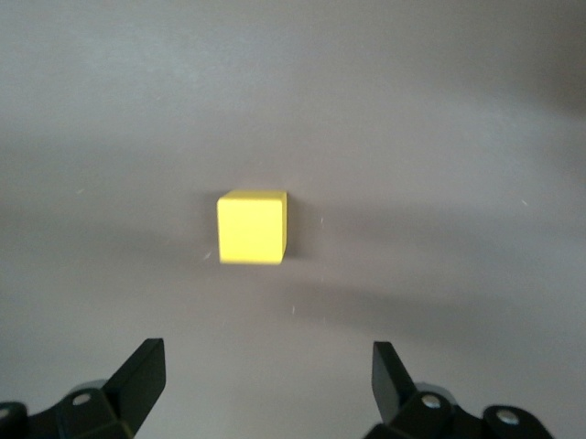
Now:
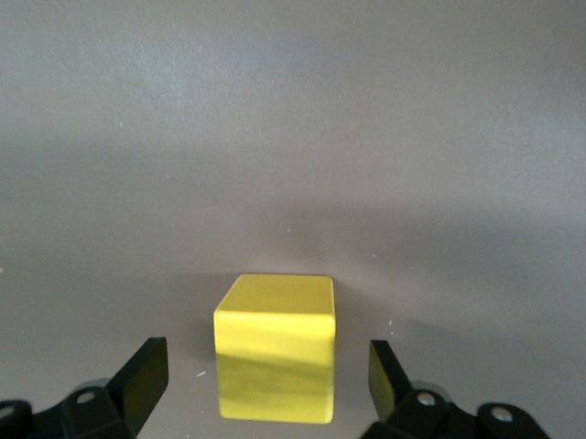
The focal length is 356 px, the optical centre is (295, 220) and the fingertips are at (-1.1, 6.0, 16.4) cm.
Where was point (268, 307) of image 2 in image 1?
[248, 198]
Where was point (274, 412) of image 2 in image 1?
[251, 256]
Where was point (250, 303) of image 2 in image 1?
[238, 195]
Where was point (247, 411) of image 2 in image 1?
[237, 255]
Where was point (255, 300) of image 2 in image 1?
[240, 196]
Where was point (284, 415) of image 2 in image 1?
[257, 257]
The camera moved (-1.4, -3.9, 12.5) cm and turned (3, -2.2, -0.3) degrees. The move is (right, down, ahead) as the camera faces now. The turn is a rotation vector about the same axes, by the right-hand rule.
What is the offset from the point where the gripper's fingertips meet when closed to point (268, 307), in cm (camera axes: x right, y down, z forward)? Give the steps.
Match in image 1: (248, 198)
Lens distortion: small
Without the rotation = (248, 198) rotated by (-3, 2.2, 0.3) degrees = (262, 217)
Disparity in y = 217 − 307 = -90 px
Pixels from centre = 217 − 220 = -3 px
Depth = (focal length × move down − pixels from centre × move ahead) / disparity = (356 × (-3.9) − (-3) × 12.5) / (-90) = (-1388.4 − (-37.5)) / (-90) = -1350.9 / (-90) = 15.0 cm
Right of the camera = (x − centre x) × depth / focal length = (268 − 295) × 15.0 / 356 = -1.1 cm
Down from the camera = (y − centre y) × depth / focal length = (307 − 220) × 15.0 / 356 = 3.7 cm
Offset = (right, down, depth) − fingertips = (-1.1, 3.7, 15.0) − (-1.1, 6.0, 16.4) = (0.0, -2.3, -1.4) cm
Is that point where the fingertips would close? no
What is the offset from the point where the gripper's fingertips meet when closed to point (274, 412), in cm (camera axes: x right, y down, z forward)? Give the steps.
Match in image 1: (251, 256)
Lens distortion: small
Without the rotation = (251, 256) rotated by (-3, 2.2, 0.3) degrees = (264, 275)
Disparity in y = 275 − 412 = -137 px
Pixels from centre = 275 − 220 = 55 px
Depth = (focal length × move down − pixels from centre × move ahead) / disparity = (356 × (-3.9) − 55 × 12.5) / (-137) = (-1388.4 − 687.5) / (-137) = -2075.9 / (-137) = 15.2 cm
Right of the camera = (x − centre x) × depth / focal length = (274 − 295) × 15.2 / 356 = -0.9 cm
Down from the camera = (y − centre y) × depth / focal length = (412 − 220) × 15.2 / 356 = 8.2 cm
Offset = (right, down, depth) − fingertips = (-0.9, 8.2, 15.2) − (-1.1, 6.0, 16.4) = (0.2, 2.2, -1.2) cm
Is that point where the fingertips would close? no
